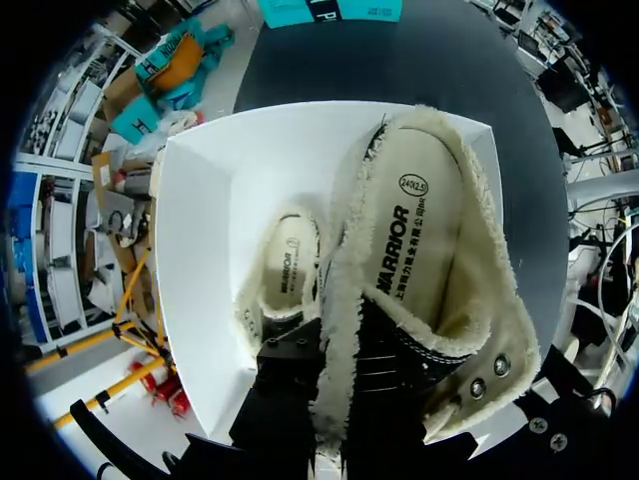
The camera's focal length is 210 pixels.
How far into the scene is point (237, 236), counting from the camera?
0.276 m or so.
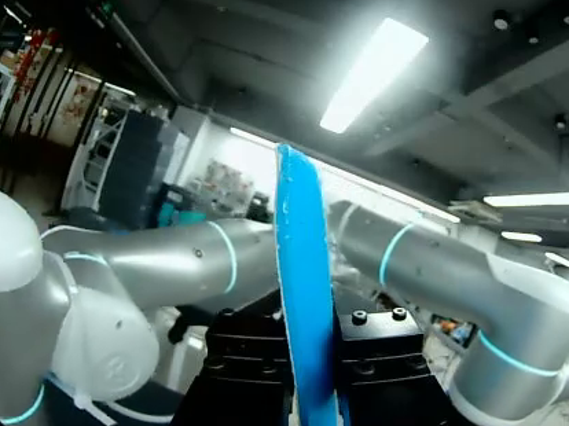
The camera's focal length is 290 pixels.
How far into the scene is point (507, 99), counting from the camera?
2.019 m or so.
